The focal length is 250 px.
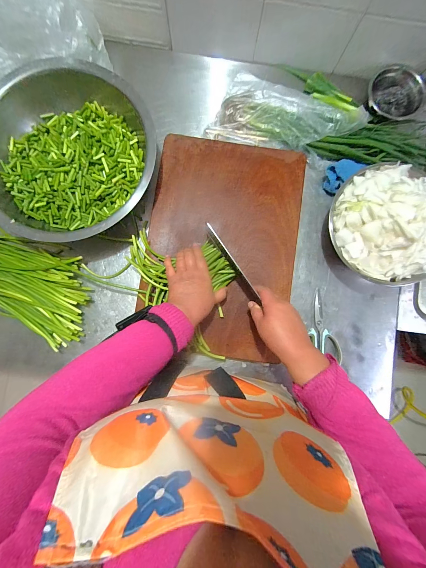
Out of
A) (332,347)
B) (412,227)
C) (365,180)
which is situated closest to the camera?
(412,227)

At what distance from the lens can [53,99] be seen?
55.8 cm

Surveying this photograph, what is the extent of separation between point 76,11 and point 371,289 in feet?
2.754

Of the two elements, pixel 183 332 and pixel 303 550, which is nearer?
pixel 303 550

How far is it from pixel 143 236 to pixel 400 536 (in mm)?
561

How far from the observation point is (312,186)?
58.9cm

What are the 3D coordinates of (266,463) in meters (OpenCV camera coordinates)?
(0.045, 0.152, 0.211)

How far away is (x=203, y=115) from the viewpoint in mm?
603

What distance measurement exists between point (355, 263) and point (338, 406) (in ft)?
0.983

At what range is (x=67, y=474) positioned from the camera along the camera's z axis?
0.604ft

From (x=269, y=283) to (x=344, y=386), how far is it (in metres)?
0.250

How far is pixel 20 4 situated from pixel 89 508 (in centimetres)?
72.7

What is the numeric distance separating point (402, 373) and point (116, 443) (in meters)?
1.725

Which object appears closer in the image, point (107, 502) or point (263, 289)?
point (107, 502)

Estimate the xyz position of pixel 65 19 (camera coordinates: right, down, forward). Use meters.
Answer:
(-0.282, -0.506, 0.477)

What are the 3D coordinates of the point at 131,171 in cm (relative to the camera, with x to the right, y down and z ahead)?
(-17.8, -24.4, 54.3)

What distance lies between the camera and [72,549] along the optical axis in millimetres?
141

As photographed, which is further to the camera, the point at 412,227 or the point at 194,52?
the point at 194,52

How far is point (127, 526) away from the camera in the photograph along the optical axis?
14.9cm

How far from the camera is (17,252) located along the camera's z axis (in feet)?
1.833

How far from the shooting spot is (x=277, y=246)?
0.549 metres

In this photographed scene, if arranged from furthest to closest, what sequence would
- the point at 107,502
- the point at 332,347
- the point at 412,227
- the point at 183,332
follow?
the point at 332,347
the point at 412,227
the point at 183,332
the point at 107,502

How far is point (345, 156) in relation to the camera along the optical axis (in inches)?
22.41
